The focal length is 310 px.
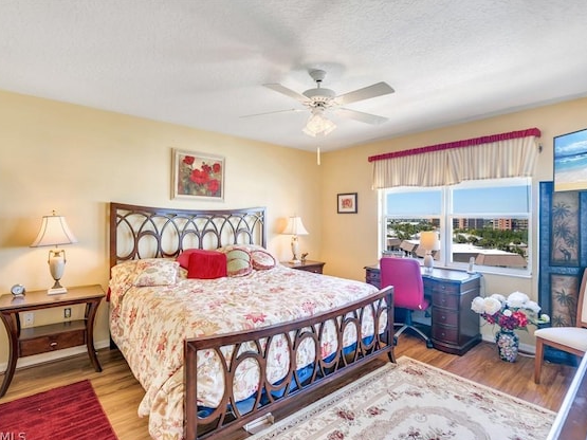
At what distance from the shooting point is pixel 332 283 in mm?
3070

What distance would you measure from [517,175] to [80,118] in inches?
185

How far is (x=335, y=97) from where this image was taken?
94.6 inches

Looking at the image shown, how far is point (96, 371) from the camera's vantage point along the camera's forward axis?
112 inches

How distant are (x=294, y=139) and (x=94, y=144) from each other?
2575 mm

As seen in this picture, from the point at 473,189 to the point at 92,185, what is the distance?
14.6ft

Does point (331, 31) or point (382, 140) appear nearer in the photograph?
point (331, 31)

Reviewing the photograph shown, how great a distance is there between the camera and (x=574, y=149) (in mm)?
2804

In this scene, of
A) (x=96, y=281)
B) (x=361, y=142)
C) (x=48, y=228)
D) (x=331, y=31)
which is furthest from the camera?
(x=361, y=142)

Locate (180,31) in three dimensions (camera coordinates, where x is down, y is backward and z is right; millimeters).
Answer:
(-1196, -1944, -717)

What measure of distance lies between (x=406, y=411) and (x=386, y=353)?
986 mm

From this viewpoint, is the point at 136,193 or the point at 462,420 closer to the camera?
the point at 462,420

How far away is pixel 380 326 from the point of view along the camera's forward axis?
2.98 metres

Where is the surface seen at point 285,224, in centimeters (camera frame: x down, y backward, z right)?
(8, -503, -14)

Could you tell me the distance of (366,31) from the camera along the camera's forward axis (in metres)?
1.96

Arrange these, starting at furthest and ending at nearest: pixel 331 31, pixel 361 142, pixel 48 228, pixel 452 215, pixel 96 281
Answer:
1. pixel 361 142
2. pixel 452 215
3. pixel 96 281
4. pixel 48 228
5. pixel 331 31

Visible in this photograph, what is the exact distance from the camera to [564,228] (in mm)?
3000

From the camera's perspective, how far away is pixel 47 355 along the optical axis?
3.03 meters

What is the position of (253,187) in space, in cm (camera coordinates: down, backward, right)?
(-49, -467, -61)

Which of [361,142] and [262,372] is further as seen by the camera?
[361,142]

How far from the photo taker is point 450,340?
333cm

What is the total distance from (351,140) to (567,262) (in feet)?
9.71

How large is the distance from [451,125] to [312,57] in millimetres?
2493
